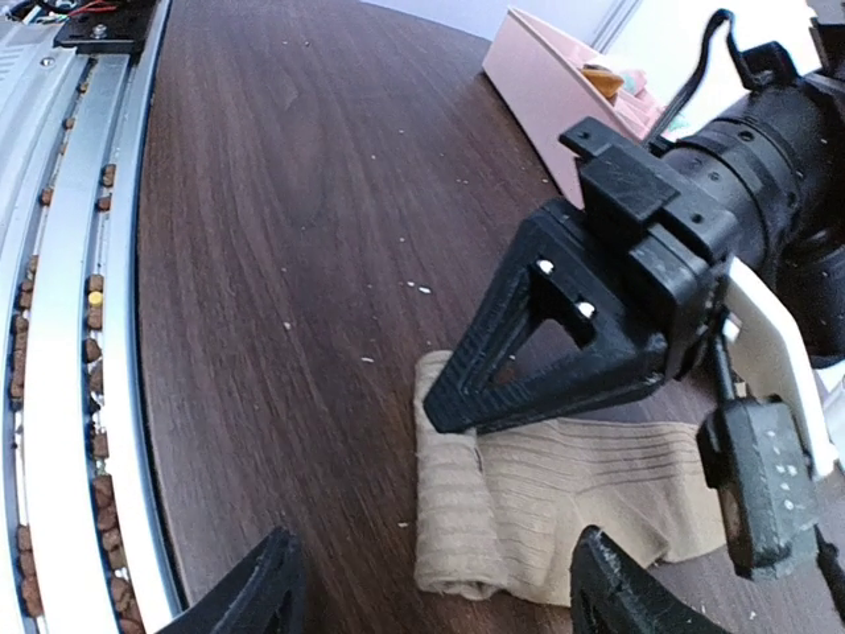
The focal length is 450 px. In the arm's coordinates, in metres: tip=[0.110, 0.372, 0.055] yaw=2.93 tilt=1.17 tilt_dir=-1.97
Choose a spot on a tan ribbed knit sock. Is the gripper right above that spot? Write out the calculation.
Tan ribbed knit sock: pixel (508, 498)
Spot straight below the gripper: (377, 577)
Offset right in the picture ≈ 0.050 m
Offset up in the picture ≈ 0.031 m
Picture right, in the arm's axes = (cos(yaw), sin(yaw)) = (cos(2.93), sin(2.93)) = (-0.978, 0.210)
Picture up, in the arm's axes = (-sin(yaw), cos(yaw)) = (-0.210, -0.978)
Move = offset right × picture right + offset up × picture up = 0.050 × (-0.978, 0.210) + 0.031 × (-0.210, -0.978) = (-0.055, -0.020) m
Goal = tip + move = (0.110, 0.372) + (-0.055, -0.020) = (0.055, 0.352) m
Distance to move = √((-0.055)² + (-0.020)²) = 0.059 m
Lined up (within 0.02 m)? 0.059 ≥ 0.02, so no
